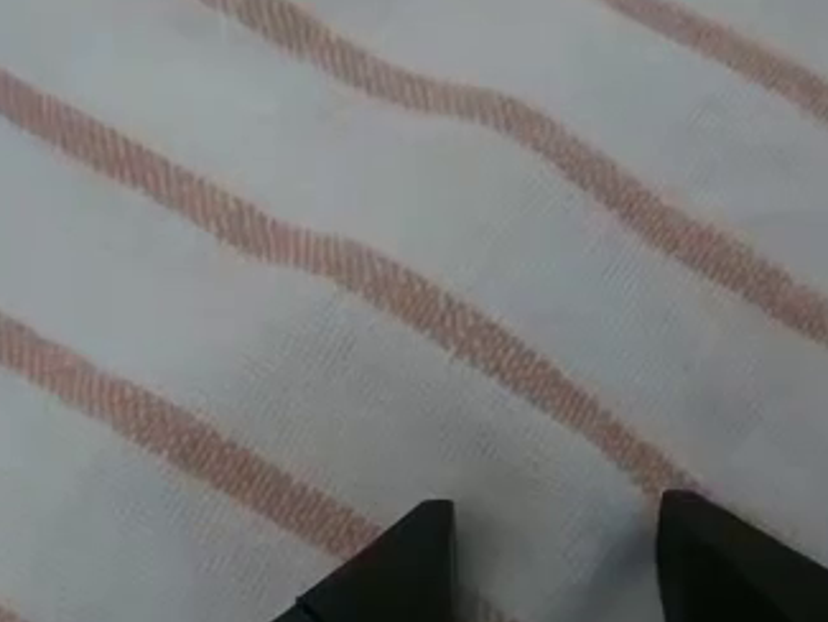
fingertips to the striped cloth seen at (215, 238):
6.6 cm
